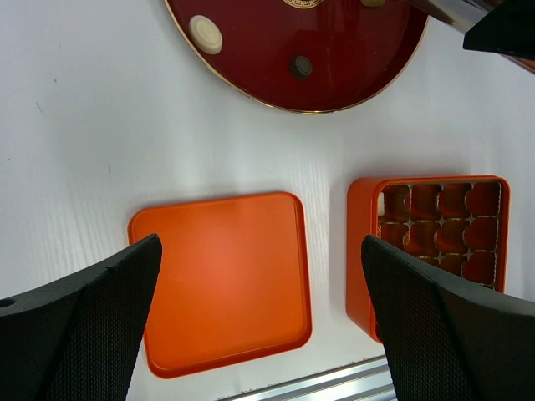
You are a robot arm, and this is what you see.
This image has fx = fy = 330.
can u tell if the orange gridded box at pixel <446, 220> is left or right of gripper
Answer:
right
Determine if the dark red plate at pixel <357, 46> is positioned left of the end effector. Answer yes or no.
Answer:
no
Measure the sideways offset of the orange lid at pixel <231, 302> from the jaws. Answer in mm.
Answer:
37 millimeters left
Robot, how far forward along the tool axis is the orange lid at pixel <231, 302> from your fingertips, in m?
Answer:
about 0.066 meters
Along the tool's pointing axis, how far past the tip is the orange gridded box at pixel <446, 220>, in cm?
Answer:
about 14.0 centimeters
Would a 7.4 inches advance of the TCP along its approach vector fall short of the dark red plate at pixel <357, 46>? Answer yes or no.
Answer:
yes
